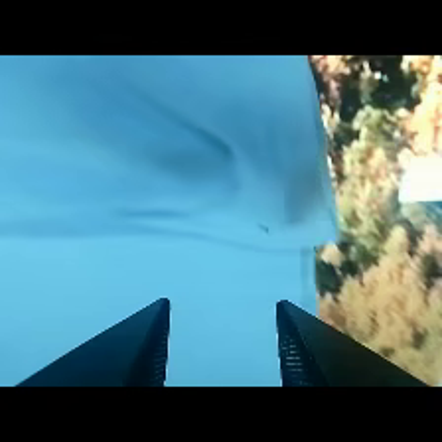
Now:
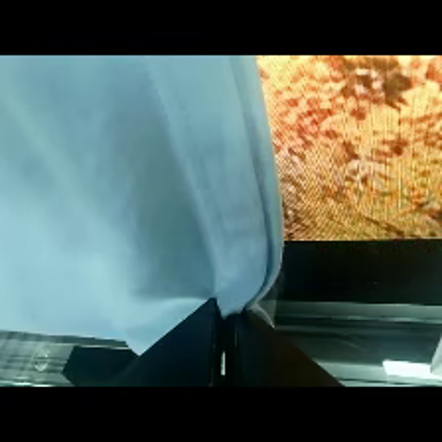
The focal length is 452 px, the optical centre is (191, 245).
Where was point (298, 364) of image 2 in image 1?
on the gripper
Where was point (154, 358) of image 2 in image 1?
on the gripper
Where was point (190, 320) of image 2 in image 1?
on the gripper
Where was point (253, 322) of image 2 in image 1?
on the gripper
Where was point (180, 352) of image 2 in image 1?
on the gripper
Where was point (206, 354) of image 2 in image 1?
on the gripper
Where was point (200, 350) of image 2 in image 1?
on the gripper
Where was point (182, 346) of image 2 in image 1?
on the gripper
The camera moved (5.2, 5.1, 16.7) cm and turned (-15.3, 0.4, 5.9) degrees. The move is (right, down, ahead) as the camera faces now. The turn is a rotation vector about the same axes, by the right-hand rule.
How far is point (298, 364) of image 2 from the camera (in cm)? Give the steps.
Same point in image 1: it moves with the camera, so can't triangulate
Depth by eye ≈ 11.3 cm
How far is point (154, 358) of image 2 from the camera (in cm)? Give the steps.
Same point in image 1: it moves with the camera, so can't triangulate
Depth by eye ≈ 11.3 cm
